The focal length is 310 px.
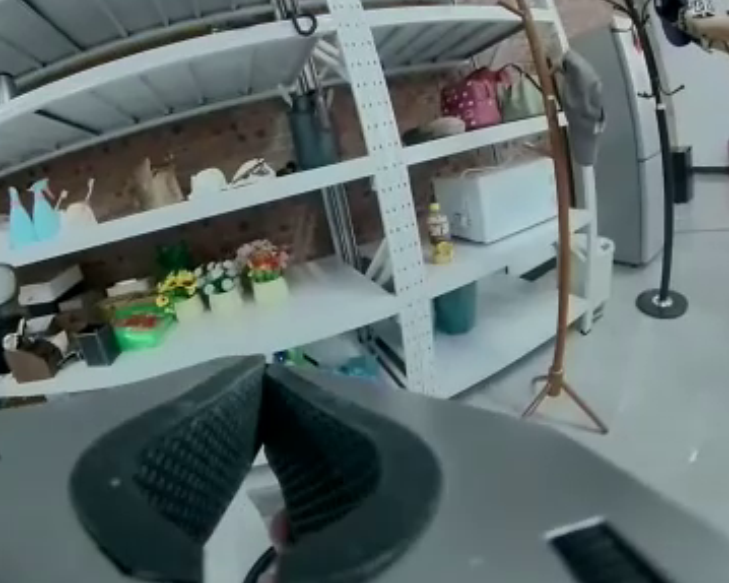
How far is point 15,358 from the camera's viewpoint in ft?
1.888

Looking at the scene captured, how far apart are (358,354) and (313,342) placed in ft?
0.847

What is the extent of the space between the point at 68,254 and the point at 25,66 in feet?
3.113

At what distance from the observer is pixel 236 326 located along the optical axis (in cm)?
94.9

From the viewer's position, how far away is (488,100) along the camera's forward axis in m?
1.038

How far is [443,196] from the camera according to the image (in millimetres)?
1276

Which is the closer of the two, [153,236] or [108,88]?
[108,88]

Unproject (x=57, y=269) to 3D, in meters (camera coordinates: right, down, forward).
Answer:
(-1.351, -0.018, 0.957)

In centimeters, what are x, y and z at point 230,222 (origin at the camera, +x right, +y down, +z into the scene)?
(-60.9, -30.5, 129.7)

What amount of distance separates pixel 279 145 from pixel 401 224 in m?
0.775

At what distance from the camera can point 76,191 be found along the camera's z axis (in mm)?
957

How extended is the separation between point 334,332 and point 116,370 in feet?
2.169

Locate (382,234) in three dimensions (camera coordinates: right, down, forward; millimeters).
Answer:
(100, -288, 1612)

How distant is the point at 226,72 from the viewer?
72.5 cm

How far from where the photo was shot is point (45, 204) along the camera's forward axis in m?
0.574

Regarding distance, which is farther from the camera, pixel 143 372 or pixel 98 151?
pixel 98 151

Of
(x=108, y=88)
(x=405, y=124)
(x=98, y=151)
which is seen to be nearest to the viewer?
(x=108, y=88)

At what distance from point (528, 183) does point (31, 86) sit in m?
2.295

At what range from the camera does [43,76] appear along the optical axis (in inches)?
26.05

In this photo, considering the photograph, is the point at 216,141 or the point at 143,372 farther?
the point at 216,141

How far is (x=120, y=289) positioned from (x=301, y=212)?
910 millimetres

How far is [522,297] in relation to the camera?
5.364 feet

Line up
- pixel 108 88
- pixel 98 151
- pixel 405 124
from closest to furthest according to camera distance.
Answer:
pixel 108 88
pixel 98 151
pixel 405 124
